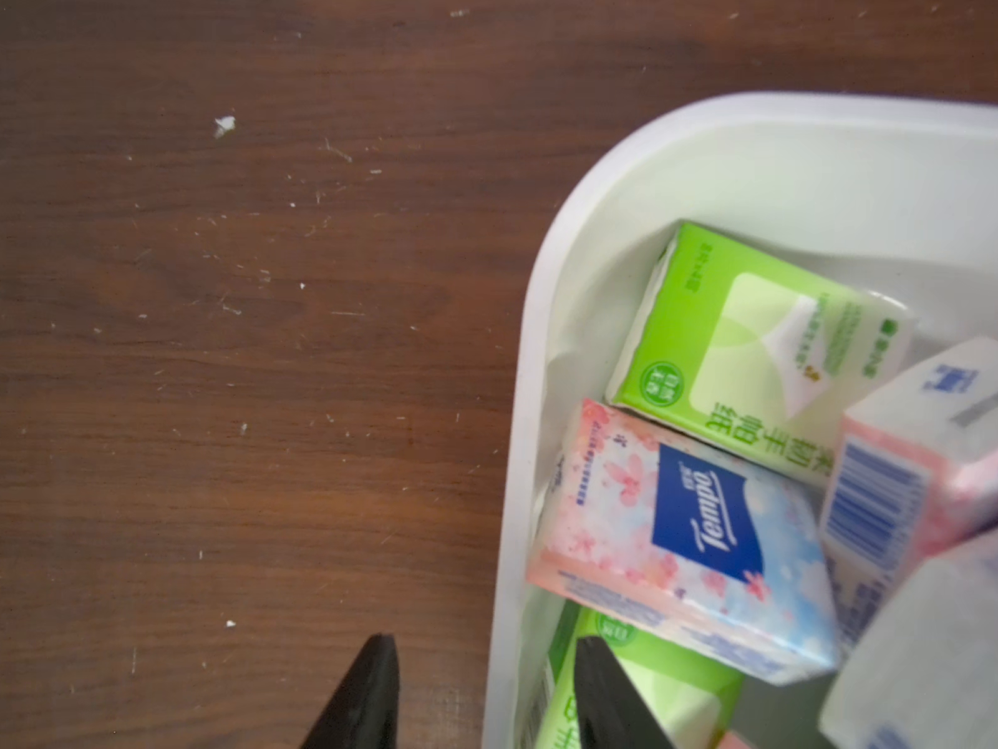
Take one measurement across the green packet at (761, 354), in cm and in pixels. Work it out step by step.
True span ≈ 5.8 cm
Opposite edges: (723, 448), (797, 266)
Span in pixels = √((797 - 723)² + (448 - 266)²) = 196 px
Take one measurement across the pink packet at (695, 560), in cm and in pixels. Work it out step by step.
True span ≈ 5.6 cm
Opposite edges: (664, 637), (738, 458)
Span in pixels = √((738 - 664)² + (637 - 458)²) = 194 px
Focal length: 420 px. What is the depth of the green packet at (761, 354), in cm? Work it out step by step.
Depth = focal length × true span / span in pixels = 420 × 5.8 / 196 = 12.4 cm
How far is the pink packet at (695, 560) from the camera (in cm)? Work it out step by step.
Depth = focal length × true span / span in pixels = 420 × 5.6 / 194 = 12.1 cm
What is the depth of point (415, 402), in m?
0.157
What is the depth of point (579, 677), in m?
0.087
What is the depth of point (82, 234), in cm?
16.2
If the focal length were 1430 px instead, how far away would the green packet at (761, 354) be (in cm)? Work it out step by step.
Depth = focal length × true span / span in pixels = 1430 × 5.8 / 196 = 42.3 cm
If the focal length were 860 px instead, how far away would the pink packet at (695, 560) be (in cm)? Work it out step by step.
Depth = focal length × true span / span in pixels = 860 × 5.6 / 194 = 24.8 cm
